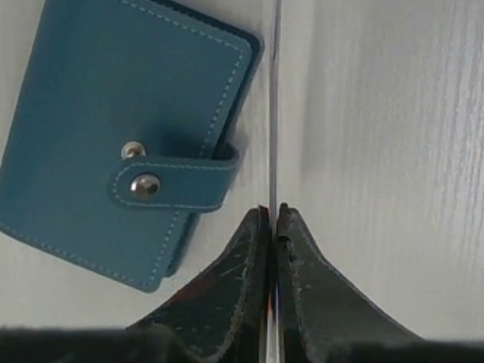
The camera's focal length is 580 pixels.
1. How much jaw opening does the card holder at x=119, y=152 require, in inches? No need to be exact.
3 in
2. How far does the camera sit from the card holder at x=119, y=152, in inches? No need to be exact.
8 in
